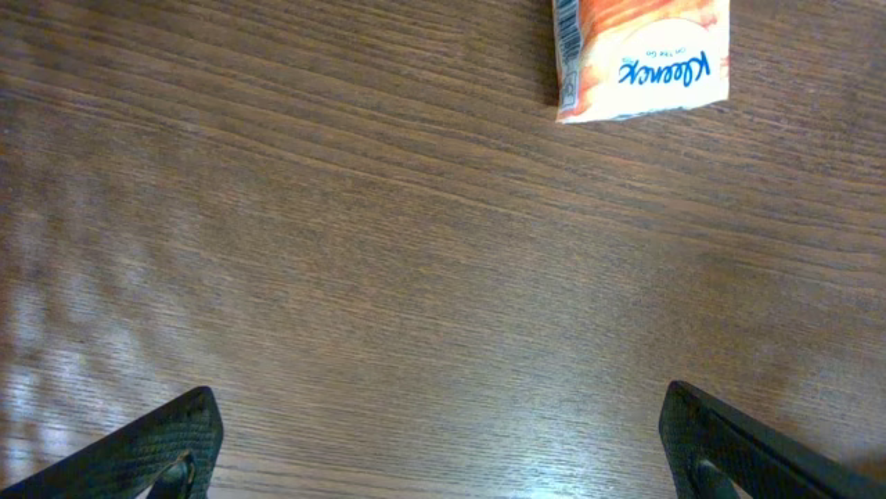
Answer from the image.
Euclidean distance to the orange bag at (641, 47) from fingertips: 124 mm
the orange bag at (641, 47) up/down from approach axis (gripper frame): up by 68 mm
